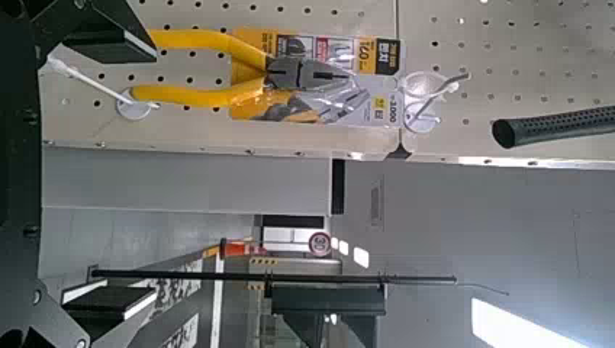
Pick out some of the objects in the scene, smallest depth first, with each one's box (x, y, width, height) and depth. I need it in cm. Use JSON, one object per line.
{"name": "yellow handled pliers", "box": [131, 30, 220, 77], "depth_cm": 22.8}
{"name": "black perforated tube", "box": [492, 106, 123, 43], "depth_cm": 23.1}
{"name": "white pegboard hook", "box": [48, 55, 112, 65], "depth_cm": 30.4}

